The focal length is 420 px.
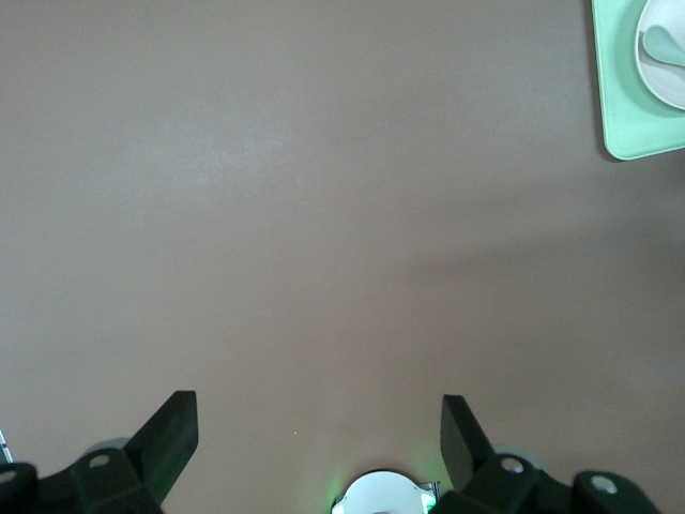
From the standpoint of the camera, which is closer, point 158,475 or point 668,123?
point 158,475

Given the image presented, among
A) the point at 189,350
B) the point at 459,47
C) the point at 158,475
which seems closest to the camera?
the point at 158,475

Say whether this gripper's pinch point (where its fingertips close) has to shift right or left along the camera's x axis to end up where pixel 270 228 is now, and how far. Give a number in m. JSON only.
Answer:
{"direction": "left", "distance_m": 0.108}

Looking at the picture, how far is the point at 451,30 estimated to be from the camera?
582 millimetres

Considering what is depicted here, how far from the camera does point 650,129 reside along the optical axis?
23.63 inches

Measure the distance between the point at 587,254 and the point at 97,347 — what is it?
81.4 cm

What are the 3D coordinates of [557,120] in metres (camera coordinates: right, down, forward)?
(0.310, -0.207, 0.604)

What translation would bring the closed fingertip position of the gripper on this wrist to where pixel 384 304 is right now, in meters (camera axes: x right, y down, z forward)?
(0.073, 0.007, 0.505)

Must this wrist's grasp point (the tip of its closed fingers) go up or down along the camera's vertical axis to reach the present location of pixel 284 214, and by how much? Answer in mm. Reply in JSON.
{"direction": "up", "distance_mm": 135}

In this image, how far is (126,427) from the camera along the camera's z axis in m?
0.727

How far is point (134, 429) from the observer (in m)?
0.728

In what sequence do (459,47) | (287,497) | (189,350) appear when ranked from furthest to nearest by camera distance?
(287,497) > (189,350) > (459,47)

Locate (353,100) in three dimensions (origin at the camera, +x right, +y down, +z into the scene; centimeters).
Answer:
(1.2, -23.6, 60.5)

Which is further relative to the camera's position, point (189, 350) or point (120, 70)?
point (189, 350)

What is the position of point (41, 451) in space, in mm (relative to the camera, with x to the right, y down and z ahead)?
(-548, 341, 741)

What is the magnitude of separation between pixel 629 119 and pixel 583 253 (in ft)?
0.668

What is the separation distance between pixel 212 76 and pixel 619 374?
0.799 m

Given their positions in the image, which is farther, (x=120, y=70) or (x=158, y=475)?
(x=120, y=70)

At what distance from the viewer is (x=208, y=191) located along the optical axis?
0.638 m

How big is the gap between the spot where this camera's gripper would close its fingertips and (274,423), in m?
0.607

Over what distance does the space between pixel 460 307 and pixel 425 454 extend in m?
0.274

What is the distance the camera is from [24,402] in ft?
2.363

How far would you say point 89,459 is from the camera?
0.350 feet

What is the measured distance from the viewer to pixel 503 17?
57.7 centimetres

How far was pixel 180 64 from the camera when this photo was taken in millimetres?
600

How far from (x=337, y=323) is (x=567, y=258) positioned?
0.378m

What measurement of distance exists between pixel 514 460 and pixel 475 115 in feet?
1.908
